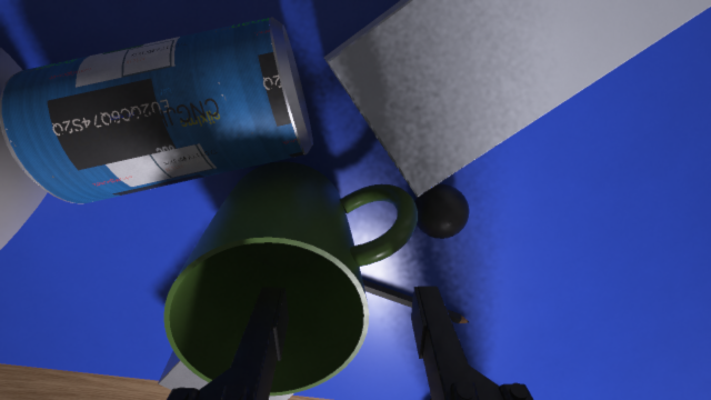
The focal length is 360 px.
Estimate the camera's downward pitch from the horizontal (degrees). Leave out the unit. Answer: 66
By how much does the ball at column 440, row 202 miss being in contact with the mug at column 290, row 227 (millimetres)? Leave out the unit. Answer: 25
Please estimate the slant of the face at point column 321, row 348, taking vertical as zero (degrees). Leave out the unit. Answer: 0
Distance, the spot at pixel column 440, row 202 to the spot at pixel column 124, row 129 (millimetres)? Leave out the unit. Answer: 165
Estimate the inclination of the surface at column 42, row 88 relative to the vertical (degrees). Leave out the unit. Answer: 45
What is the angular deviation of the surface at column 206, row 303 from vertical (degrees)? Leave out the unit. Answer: 1
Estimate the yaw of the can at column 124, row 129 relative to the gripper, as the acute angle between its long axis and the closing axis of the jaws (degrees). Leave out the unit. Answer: 11
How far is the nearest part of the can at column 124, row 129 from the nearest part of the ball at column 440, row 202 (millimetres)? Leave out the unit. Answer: 78
